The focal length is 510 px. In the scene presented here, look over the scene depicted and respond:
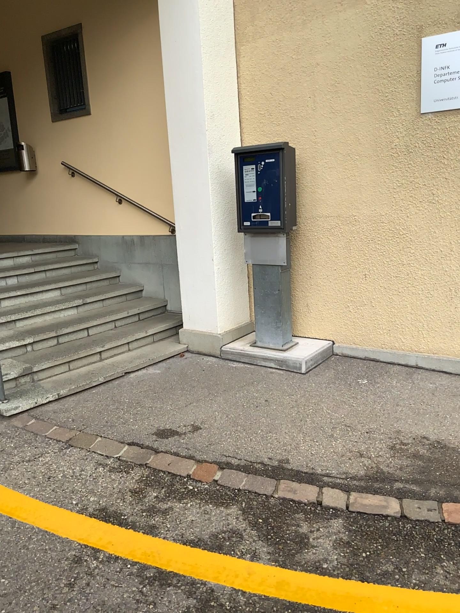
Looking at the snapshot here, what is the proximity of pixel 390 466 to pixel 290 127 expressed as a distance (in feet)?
9.27

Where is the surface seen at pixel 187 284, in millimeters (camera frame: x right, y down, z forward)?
(-373, -131, 4508)

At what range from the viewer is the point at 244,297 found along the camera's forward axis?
15.7 feet

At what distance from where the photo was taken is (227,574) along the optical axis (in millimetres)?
2033

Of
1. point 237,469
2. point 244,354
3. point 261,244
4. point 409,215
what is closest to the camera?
point 237,469

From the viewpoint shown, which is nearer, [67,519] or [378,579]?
[378,579]

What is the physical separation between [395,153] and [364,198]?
16.1 inches

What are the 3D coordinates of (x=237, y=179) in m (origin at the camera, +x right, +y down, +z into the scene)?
(0.07, -1.00, 4.22)

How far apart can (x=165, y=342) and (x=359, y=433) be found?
215 centimetres

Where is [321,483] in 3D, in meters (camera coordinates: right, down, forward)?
(0.47, 0.94, 2.60)

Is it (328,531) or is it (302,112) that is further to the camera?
(302,112)

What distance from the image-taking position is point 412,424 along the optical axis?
3.12m

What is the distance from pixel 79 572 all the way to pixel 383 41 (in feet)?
12.6

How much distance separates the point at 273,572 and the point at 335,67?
3.53m

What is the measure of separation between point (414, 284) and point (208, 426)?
77.0 inches

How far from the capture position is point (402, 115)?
12.3 feet

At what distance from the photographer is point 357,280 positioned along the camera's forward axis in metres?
4.22

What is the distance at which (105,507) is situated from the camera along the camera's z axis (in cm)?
247

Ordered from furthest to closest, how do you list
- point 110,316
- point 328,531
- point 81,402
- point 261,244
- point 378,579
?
point 110,316
point 261,244
point 81,402
point 328,531
point 378,579

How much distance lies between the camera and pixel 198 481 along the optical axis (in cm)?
268

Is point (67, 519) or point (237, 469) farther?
point (237, 469)

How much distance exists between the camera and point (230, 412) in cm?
341

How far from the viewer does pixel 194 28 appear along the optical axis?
4.00m
